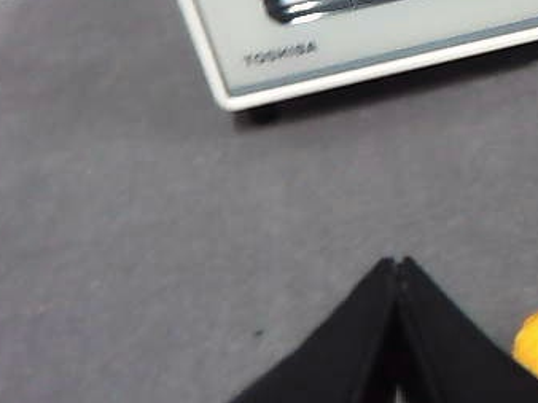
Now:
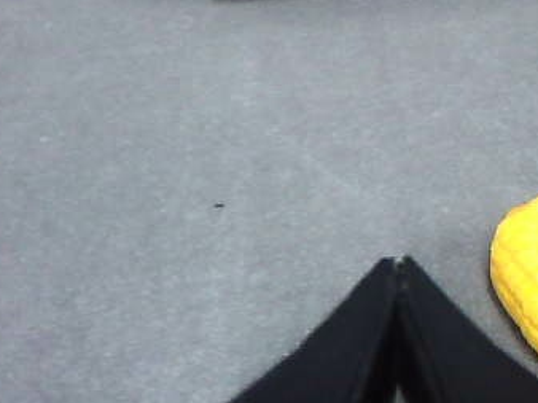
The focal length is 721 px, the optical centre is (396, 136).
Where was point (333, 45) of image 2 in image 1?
[350, 163]
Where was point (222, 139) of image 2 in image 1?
[255, 268]
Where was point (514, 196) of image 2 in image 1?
[532, 299]
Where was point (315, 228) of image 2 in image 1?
hidden
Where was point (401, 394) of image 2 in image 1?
on the gripper
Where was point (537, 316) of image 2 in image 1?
out of view
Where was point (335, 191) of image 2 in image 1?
hidden
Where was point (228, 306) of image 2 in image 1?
out of view
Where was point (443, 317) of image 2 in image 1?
on the gripper
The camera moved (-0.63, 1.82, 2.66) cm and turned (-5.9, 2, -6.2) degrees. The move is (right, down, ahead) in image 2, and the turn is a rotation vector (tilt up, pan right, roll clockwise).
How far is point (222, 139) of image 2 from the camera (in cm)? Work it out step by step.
Match in image 1: (255, 268)
Lens distortion: small
Without the rotation = (255, 268) rotated by (5.9, -2, 6.2) degrees = (221, 176)
Disparity in y = 176 - 139 = 37 px
Pixels from centre = 176 - 136 = 40 px
Depth = (focal length * move down - pixels from centre * move ahead) / disparity = (721 * 1.82 - 40 * 2.66) / 37 = (1312.22 - 106.4) / 37 = 1205.82 / 37 = 32.6 cm
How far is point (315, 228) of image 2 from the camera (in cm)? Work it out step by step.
Match in image 1: hidden, so can't triangulate
Depth by eye ~ 28.2 cm
